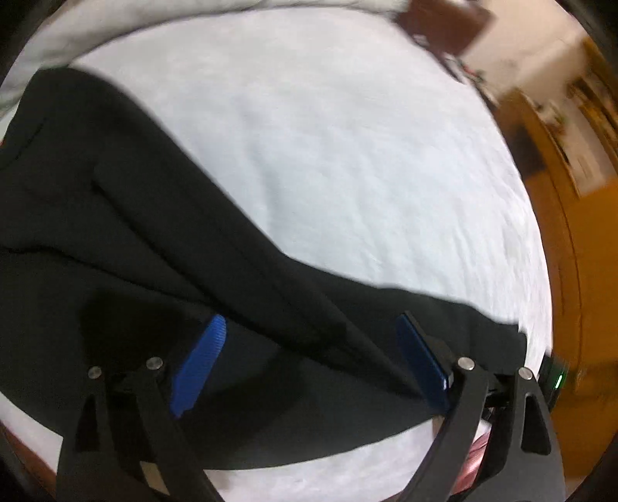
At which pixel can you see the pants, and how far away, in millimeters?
(135,231), 139 millimeters

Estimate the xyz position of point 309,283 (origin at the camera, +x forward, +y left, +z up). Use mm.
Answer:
(176, 2, -21)

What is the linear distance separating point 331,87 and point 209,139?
8.16 inches

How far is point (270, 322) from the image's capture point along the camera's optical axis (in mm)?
161

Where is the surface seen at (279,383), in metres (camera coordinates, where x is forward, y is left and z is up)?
(0.151, 0.023, -0.092)

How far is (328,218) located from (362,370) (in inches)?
5.21

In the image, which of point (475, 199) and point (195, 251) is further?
point (475, 199)

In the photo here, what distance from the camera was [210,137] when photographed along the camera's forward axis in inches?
7.15

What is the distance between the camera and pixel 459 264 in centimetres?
26.6

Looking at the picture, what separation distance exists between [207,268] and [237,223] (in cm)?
4.0

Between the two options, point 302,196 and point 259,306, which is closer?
point 259,306

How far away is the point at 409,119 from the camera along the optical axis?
33.5 centimetres

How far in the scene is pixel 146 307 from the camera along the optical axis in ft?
0.429

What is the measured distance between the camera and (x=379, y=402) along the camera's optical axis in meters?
0.172

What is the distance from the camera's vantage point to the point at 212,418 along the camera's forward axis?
125 mm

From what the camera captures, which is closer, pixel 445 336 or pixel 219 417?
pixel 219 417

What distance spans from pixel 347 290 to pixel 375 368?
71 mm

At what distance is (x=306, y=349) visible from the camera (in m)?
0.165
